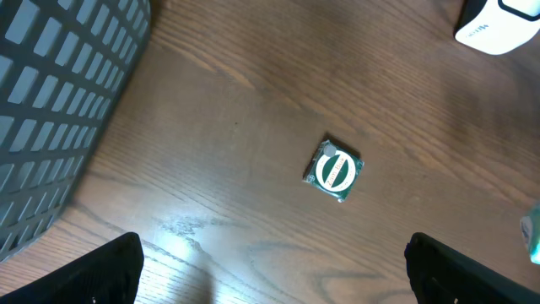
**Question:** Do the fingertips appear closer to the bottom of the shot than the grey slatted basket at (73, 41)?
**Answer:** Yes

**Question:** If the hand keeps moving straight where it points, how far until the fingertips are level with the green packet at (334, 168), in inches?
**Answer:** Roughly 10.2 in

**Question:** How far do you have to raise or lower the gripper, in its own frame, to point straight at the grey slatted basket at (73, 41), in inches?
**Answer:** 2.2 in up

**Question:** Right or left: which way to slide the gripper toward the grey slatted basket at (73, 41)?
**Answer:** Left

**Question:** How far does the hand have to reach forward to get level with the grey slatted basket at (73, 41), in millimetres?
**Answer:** Roughly 155 mm

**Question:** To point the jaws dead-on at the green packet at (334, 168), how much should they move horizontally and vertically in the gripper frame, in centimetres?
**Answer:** 8.5 cm to the right / 11.3 cm down

